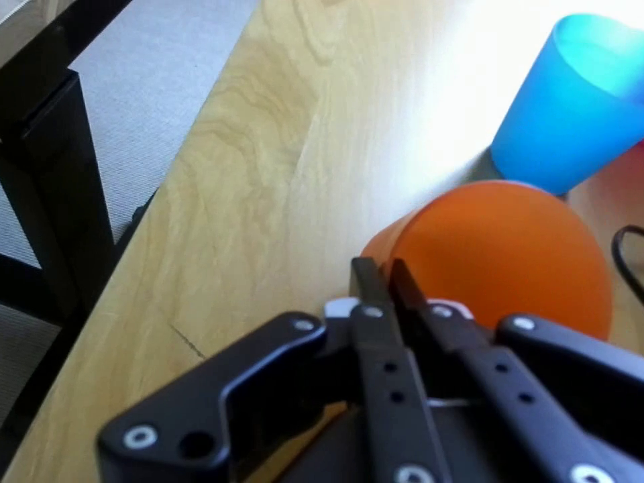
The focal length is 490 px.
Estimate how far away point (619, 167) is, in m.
0.33
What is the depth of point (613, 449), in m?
0.08
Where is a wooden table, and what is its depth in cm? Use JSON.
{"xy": [248, 215], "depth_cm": 25.9}
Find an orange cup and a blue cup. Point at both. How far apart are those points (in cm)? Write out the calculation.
Orange cup: pixel (514, 258), depth ≈ 18.6 cm
Blue cup: pixel (584, 115), depth ≈ 24.3 cm
Gap across the image ≈ 9.2 cm
Depth gap = 24.3 − 18.6 = 5.7 cm
Total distance = √(gap across the image² + depth gap²) = √(9.2² + 5.7²) = 10.8 cm
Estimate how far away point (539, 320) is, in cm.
12.1
